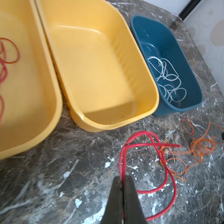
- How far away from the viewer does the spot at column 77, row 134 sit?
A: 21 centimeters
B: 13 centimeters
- A
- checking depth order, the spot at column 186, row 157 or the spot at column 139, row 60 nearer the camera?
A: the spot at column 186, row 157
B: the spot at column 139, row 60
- B
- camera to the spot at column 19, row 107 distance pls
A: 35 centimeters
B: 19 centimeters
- B
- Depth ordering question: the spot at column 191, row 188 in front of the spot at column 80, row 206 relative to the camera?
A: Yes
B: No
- B
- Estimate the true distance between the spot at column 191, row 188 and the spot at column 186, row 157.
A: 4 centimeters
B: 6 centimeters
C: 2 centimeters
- B
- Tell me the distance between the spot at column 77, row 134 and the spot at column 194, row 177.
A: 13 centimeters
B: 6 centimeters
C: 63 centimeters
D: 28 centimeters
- D
